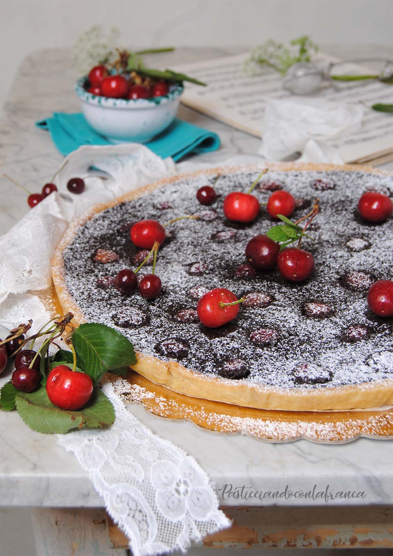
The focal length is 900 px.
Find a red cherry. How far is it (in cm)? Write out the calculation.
Position in the image: (68, 388)
Opposite edges: (47, 377), (89, 398)
Apparent size = √((89 - 47)² + (398 - 377)²) = 47 px
Actual size ≈ 3.1 cm
Distance = focal length · actual size / apparent size = 900 · 3.1 / 47 = 59.4 cm
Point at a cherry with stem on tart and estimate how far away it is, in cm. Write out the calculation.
Position in the image: (242, 204)
Opposite edges: (230, 219), (266, 168)
Apparent size = √((266 - 230)² + (219 - 168)²) = 62 px
Actual size ≈ 5.3 cm
Distance = focal length · actual size / apparent size = 900 · 5.3 / 62 = 76.9 cm
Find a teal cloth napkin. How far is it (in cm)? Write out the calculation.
Position in the image: (159, 145)
Opposite edges: (35, 123), (219, 143)
Apparent size = √((219 - 35)² + (143 - 123)²) = 185 px
Actual size ≈ 19.0 cm
Distance = focal length · actual size / apparent size = 900 · 19.0 / 185 = 92.4 cm
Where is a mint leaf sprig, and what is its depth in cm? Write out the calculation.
Position in the image: (292, 228)
Opposite edges: (273, 240), (318, 210)
Apparent size = √((318 - 273)² + (240 - 210)²) = 54 px
Actual size ≈ 4.1 cm
Distance = focal length · actual size / apparent size = 900 · 4.1 / 54 = 68.3 cm
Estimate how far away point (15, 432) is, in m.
0.590
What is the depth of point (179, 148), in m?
0.897
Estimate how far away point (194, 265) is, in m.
0.694
